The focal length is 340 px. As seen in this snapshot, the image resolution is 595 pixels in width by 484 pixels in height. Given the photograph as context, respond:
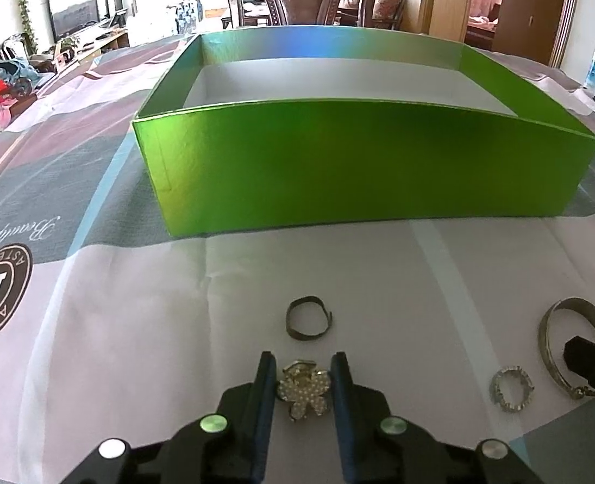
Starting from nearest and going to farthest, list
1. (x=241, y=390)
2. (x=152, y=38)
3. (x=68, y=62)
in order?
(x=241, y=390) < (x=68, y=62) < (x=152, y=38)

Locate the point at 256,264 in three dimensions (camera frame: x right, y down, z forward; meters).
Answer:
(-0.020, 0.011, 0.164)

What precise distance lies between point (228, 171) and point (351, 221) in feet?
0.241

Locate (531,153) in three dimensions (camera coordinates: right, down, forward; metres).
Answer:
(0.133, -0.055, 0.153)

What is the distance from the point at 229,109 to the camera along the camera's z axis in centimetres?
12.7

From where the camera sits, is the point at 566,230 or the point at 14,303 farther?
the point at 566,230

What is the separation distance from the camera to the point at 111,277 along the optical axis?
156mm

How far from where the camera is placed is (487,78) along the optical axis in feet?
0.856

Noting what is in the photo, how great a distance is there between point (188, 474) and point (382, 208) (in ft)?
0.513

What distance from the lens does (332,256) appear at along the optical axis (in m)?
0.168

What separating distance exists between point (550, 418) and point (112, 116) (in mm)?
433

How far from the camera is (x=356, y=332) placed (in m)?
0.138

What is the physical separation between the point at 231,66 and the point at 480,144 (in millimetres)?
239

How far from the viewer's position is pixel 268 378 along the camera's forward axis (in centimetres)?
10.4

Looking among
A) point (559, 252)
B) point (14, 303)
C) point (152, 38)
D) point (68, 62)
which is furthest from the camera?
point (152, 38)

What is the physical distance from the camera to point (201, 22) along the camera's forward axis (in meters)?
4.177

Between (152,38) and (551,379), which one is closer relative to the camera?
(551,379)

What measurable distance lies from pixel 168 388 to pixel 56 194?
19.6 cm

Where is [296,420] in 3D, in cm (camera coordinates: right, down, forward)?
(-0.1, 6.5, 11.0)

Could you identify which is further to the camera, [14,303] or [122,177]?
[122,177]

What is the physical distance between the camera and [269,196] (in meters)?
0.163

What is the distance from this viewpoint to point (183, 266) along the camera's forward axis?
6.40 inches

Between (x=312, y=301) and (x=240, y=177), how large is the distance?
6.6 cm
